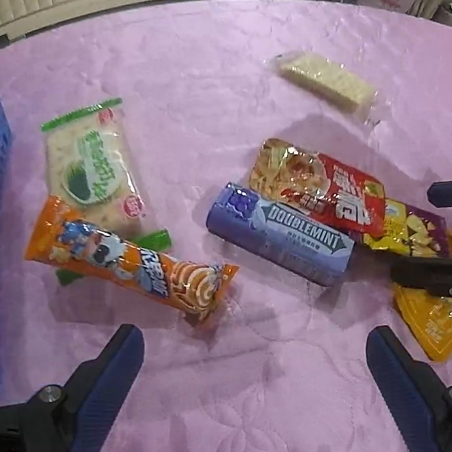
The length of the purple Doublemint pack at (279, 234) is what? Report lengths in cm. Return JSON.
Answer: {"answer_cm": 8}
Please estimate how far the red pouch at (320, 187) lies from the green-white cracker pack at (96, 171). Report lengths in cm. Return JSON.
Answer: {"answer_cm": 14}
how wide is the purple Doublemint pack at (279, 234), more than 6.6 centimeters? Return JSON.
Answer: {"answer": false}
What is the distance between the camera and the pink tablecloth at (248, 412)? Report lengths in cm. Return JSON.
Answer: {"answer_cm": 14}
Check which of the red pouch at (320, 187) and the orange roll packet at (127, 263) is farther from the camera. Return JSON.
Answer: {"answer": "red pouch"}
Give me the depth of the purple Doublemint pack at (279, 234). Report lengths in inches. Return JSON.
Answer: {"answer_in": 6}
